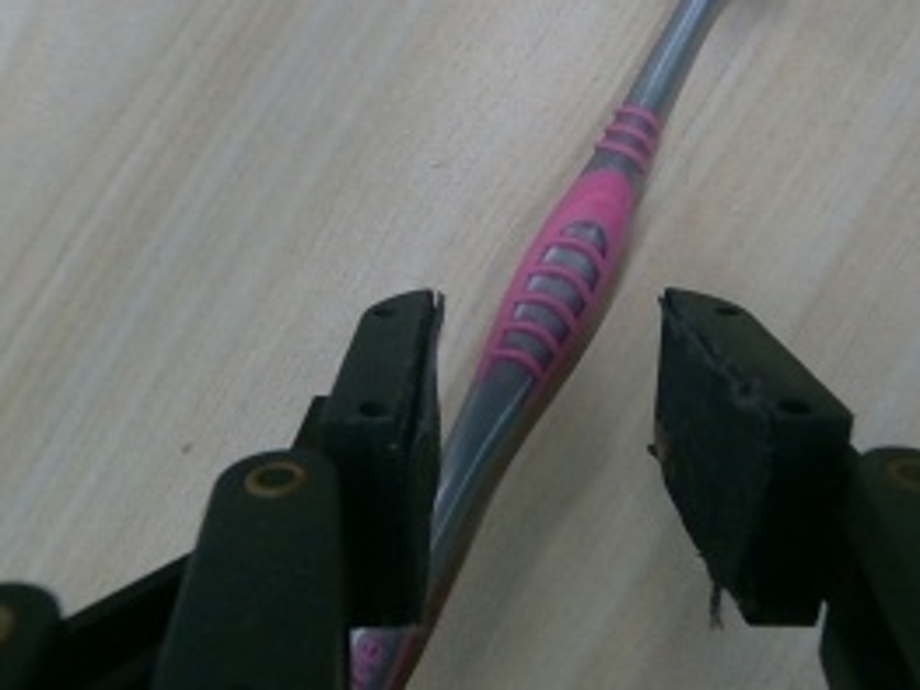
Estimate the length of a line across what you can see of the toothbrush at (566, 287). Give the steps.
True span ≈ 1.5 cm
Edges: (519, 264), (600, 305)
Span in the image = √((600 − 519)² + (305 − 264)²) = 91 px
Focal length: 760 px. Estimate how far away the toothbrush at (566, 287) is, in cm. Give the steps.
Distance from the camera = focal length × true span / span in the image = 760 × 1.5 / 91 = 12.5 cm
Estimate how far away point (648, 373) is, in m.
0.126
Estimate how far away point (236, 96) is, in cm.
13.8
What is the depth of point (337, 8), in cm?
13.7
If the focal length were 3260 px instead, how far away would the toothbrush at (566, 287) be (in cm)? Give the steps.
Distance from the camera = focal length × true span / span in the image = 3260 × 1.5 / 91 = 53.7 cm
